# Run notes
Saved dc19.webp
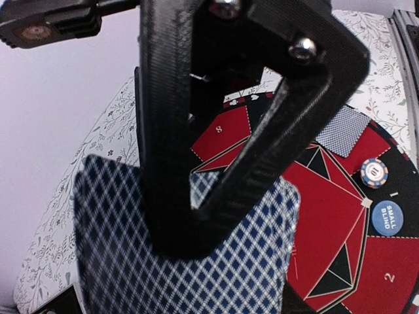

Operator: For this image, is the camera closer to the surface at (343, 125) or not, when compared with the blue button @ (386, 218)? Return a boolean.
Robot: false
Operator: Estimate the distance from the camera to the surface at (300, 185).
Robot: 288 millimetres
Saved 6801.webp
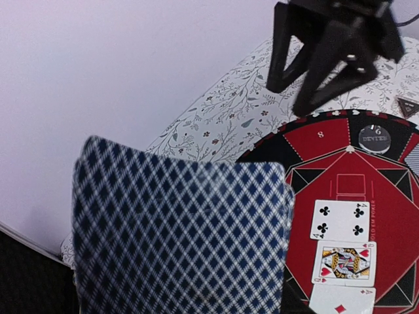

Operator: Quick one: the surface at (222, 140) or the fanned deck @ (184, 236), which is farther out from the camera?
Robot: the surface at (222, 140)
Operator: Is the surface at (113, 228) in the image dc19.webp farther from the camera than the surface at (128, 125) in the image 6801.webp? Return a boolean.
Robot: false
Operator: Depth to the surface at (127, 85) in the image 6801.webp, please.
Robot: 501 millimetres
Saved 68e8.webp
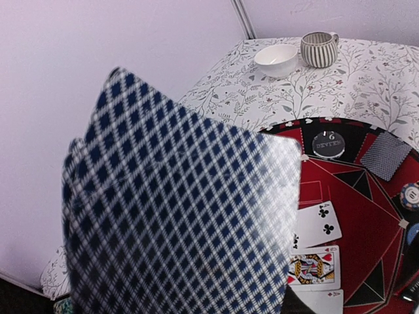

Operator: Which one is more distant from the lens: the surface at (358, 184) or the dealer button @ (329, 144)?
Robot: the dealer button @ (329, 144)
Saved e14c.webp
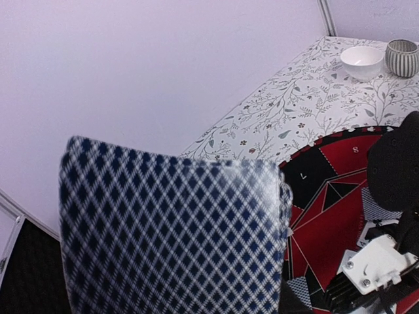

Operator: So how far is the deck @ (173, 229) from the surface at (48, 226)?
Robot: 629 millimetres
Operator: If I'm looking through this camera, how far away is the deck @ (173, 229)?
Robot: 54 millimetres
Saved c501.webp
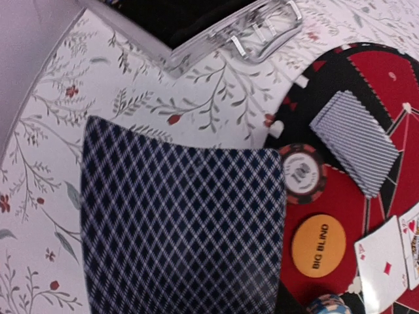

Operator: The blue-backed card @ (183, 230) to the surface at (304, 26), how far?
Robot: 255 millimetres
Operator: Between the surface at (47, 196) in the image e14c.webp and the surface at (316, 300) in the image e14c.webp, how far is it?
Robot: 608 millimetres
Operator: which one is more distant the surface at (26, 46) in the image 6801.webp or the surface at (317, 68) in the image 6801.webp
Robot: the surface at (26, 46) in the image 6801.webp
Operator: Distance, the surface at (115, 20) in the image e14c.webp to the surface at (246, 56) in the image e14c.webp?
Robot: 375 millimetres
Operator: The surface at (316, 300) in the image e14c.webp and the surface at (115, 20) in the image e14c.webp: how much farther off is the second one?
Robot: 178 millimetres
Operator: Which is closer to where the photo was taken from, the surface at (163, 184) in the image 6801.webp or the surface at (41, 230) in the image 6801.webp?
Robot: the surface at (163, 184) in the image 6801.webp
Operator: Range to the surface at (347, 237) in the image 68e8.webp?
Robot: 251 millimetres
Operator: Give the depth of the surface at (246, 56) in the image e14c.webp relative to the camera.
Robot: 605 millimetres
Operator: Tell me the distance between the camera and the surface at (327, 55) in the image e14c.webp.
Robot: 613 millimetres
